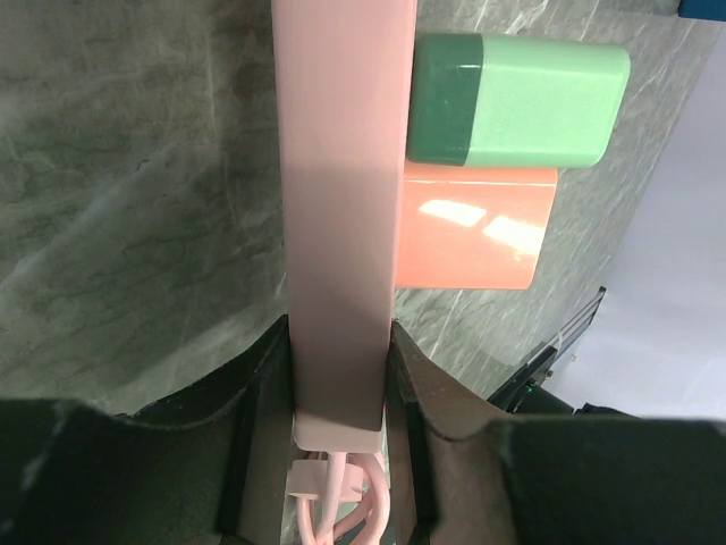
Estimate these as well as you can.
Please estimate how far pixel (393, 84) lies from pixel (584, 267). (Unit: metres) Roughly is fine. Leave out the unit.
0.52
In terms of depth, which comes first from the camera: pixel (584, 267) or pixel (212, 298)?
pixel (212, 298)
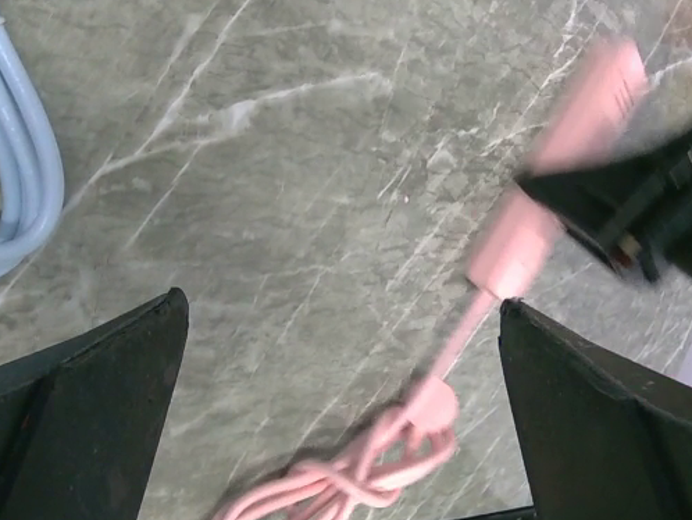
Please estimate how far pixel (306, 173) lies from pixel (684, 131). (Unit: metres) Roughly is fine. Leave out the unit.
0.22
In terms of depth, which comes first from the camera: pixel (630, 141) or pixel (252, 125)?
pixel (252, 125)
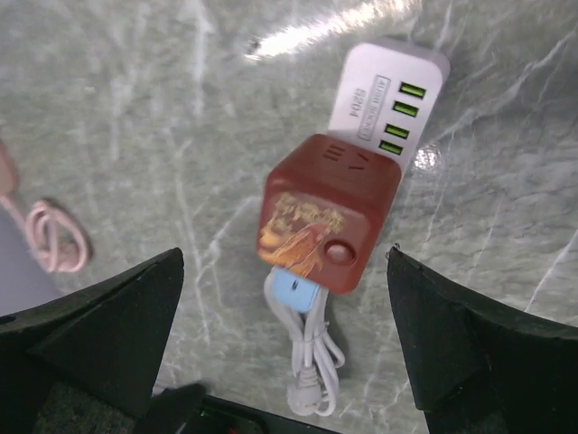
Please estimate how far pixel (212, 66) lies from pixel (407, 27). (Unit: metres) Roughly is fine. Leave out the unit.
0.13
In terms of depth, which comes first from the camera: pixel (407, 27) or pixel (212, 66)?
pixel (407, 27)
